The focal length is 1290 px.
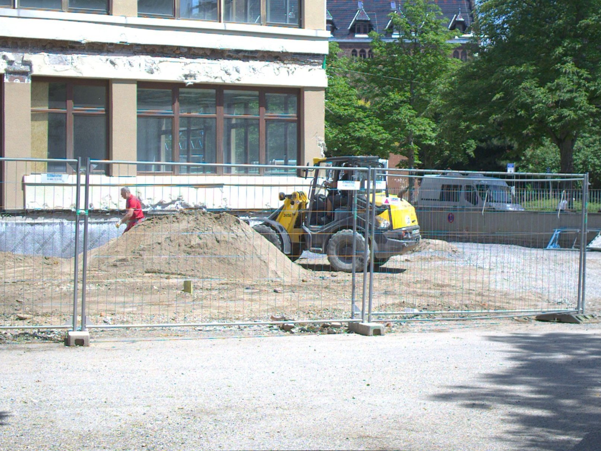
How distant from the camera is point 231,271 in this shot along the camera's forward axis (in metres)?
24.6

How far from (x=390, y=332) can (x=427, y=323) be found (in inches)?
67.5

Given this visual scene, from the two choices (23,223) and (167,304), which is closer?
(167,304)

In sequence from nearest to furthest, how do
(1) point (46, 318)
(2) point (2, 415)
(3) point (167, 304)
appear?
1. (2) point (2, 415)
2. (1) point (46, 318)
3. (3) point (167, 304)

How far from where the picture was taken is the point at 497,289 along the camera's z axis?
23.9 meters

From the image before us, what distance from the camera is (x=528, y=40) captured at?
153ft

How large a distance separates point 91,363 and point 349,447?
494cm

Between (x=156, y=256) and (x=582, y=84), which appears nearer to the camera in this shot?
(x=156, y=256)

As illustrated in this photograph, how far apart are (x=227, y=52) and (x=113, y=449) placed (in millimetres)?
28407

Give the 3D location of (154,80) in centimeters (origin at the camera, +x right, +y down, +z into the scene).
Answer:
(-396, -389, 3487)

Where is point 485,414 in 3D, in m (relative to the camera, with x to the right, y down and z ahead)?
(1.39, 1.41, 9.67)

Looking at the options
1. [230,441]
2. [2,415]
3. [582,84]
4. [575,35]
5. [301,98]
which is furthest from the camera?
[575,35]

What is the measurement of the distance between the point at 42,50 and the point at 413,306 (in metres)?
17.6

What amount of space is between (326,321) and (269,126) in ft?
65.6

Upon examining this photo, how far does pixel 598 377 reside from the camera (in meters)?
11.9

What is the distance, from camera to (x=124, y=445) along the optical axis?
8.30 meters

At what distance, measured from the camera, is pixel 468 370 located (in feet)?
40.5

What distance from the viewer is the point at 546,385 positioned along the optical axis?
11268 mm

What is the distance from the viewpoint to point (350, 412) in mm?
9769

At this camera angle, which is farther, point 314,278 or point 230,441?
point 314,278

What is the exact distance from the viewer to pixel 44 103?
110ft

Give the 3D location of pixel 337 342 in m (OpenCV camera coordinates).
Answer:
(0.42, 1.32, 14.65)

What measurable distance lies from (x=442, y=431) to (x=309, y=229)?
1920 cm
